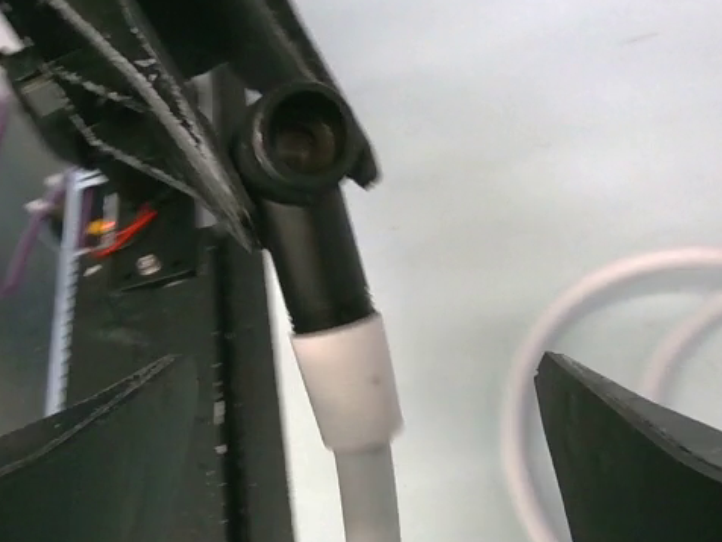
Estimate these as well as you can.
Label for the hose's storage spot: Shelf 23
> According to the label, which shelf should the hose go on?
Shelf 23
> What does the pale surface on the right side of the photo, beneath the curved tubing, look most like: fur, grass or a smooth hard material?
A smooth hard material
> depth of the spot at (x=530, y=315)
Roughly 36.9 cm from the viewpoint.
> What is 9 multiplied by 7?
63
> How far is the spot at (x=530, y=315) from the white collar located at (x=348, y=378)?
That's roughly 26.2 cm.
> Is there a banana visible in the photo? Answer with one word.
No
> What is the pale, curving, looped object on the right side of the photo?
It looks like a length of flexible tubing or hose.
